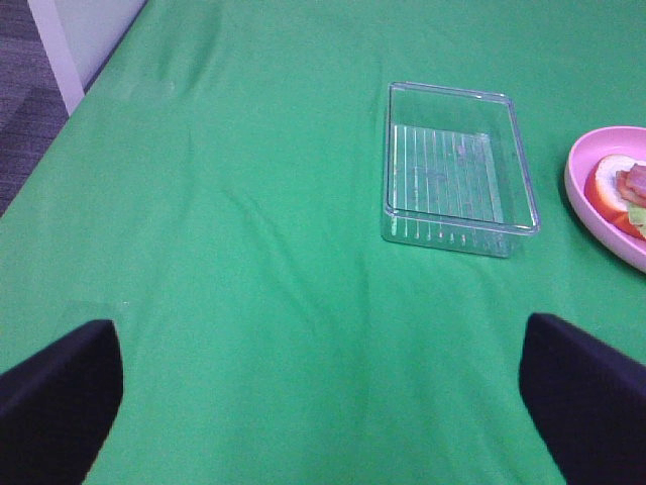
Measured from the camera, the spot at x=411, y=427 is 356 mm away.
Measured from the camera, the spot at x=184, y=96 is 559 mm away.
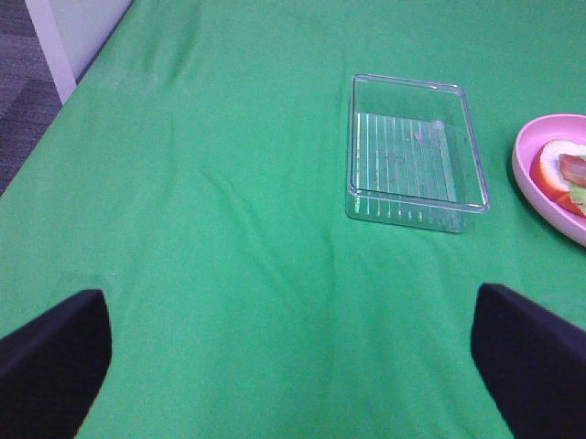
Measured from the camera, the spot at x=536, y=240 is 467 mm away.
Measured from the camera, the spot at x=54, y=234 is 412 mm away.
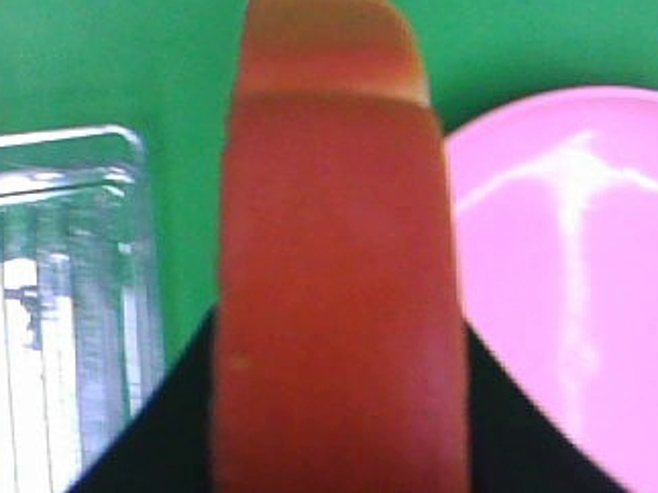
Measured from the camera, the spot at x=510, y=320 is 381 mm away.
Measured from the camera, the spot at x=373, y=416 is 74 mm away.
